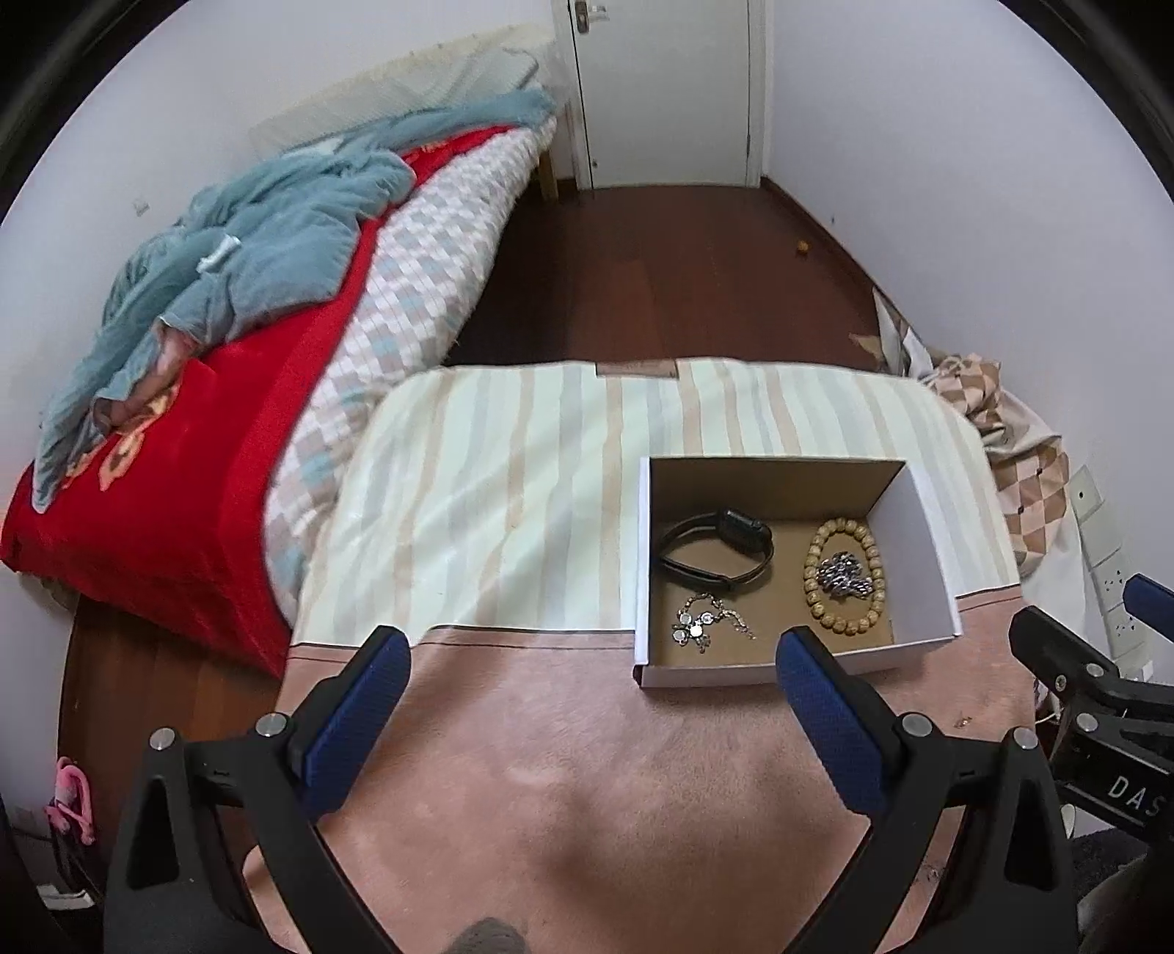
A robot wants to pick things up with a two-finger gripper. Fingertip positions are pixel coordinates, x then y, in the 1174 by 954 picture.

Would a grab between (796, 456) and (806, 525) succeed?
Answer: Yes

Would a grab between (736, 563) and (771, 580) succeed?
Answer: Yes

